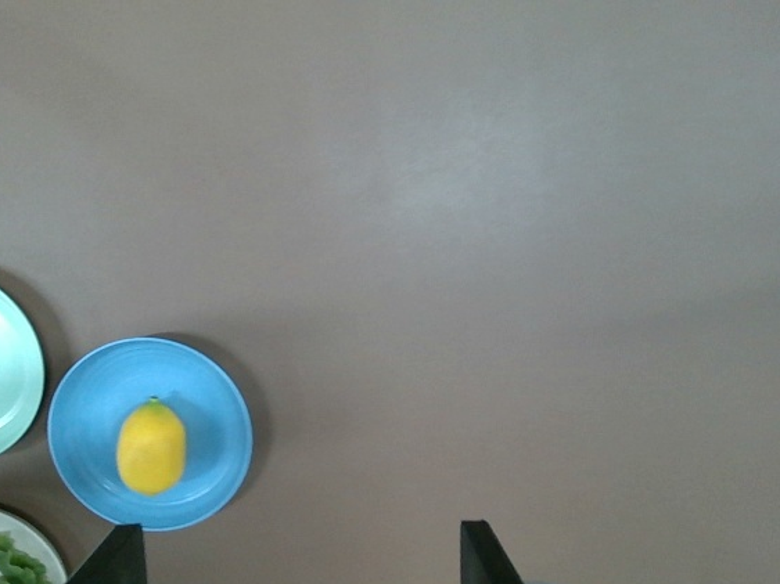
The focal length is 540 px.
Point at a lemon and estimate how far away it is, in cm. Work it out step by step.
Position in the image: (150, 446)
Opposite edges: (151, 399), (151, 496)
Apparent span = 496 - 399 = 97 px
Physical span ≈ 8.9 cm
Depth = focal length * physical span / apparent span = 540 * 8.9 / 97 = 49.5 cm
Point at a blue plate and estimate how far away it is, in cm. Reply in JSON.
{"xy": [81, 415], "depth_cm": 52.5}
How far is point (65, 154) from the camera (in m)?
0.50
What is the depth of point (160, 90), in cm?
49.3
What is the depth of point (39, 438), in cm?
54.3
